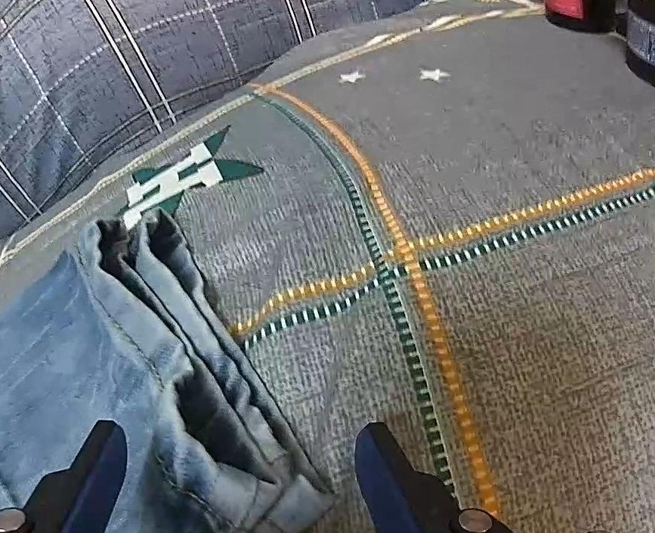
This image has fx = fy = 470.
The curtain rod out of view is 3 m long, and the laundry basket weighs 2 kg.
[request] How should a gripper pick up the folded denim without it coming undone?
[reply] Pinch several of the folded layers together and lift slowly so the fold stays in place.
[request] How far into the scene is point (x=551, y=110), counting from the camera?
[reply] 228 mm.
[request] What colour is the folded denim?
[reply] The folded denim is blue.
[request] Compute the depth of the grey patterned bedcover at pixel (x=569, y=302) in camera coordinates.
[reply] The camera is 153 mm from the grey patterned bedcover at pixel (x=569, y=302).
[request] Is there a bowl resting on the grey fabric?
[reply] No, there isn't.
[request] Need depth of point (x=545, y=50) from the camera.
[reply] Point (x=545, y=50) sits about 272 mm away.
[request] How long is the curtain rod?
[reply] 3 m
